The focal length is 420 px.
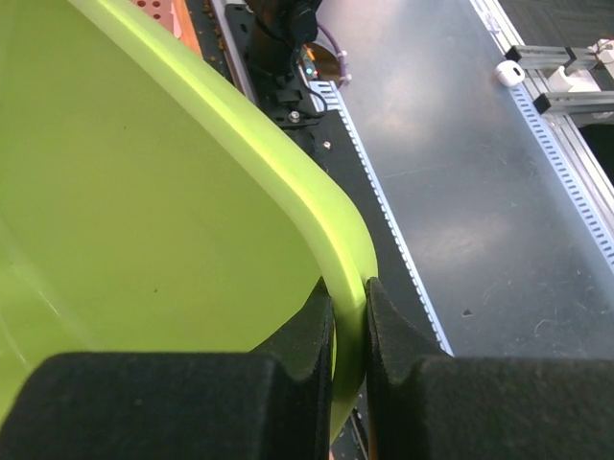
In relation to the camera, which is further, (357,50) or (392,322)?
(357,50)

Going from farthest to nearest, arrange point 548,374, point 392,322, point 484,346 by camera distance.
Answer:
1. point 484,346
2. point 392,322
3. point 548,374

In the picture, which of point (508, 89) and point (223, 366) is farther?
point (508, 89)

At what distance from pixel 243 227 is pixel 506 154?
52.2 cm

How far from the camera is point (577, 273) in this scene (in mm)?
526

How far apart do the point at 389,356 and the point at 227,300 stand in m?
0.129

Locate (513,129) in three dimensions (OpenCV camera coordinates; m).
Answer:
(0.318, -0.155, 0.606)

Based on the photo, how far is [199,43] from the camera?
492mm

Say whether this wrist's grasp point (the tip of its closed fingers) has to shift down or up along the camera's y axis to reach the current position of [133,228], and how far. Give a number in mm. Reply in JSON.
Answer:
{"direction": "up", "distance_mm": 21}

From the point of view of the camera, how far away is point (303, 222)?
120mm

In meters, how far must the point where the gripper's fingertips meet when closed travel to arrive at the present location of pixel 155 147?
0.113

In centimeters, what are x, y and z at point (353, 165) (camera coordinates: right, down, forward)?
(5.7, -7.8, 49.6)

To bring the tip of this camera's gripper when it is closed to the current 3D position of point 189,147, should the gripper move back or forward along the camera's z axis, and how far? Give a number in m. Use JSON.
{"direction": "forward", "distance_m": 0.037}

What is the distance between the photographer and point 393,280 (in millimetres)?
447

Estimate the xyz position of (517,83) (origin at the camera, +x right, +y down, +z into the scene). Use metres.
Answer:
(0.349, -0.243, 0.651)

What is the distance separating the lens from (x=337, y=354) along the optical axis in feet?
0.395

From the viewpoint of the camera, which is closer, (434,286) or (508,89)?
(434,286)

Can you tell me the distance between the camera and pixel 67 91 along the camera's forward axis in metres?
0.215

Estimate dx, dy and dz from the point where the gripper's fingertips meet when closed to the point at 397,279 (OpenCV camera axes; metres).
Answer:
(0.084, 0.034, 0.300)

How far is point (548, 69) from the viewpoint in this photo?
68.0 cm

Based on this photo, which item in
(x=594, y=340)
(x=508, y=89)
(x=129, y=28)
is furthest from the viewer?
(x=508, y=89)

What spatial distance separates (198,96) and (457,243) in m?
0.429

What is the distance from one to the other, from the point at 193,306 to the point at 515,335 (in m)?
0.402

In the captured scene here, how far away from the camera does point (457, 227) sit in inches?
19.76

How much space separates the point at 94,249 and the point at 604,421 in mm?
250

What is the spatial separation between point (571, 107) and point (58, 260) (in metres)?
0.748

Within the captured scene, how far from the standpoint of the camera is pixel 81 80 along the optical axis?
208 millimetres
